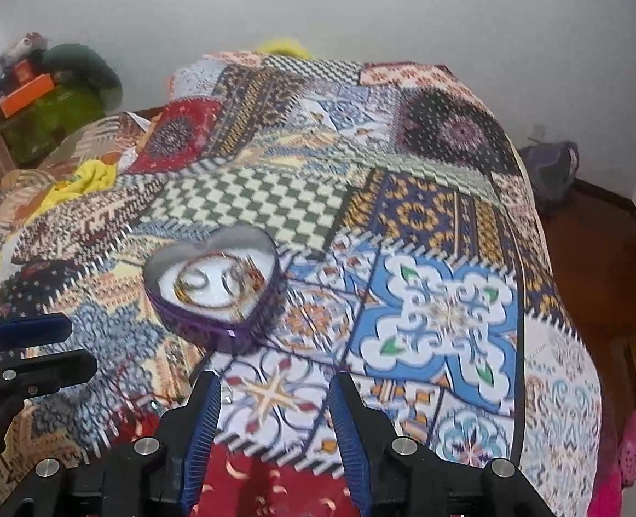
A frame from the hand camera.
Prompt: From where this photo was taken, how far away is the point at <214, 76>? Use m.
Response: approximately 0.651 metres

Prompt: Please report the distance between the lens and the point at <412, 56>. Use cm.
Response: approximately 124.1 centimetres

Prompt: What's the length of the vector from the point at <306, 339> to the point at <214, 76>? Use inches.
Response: approximately 26.2 inches

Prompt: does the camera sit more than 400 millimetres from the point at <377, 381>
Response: no

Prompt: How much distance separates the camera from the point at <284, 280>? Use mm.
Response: approximately 266 millimetres

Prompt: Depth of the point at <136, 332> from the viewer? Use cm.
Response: approximately 21.6 centimetres

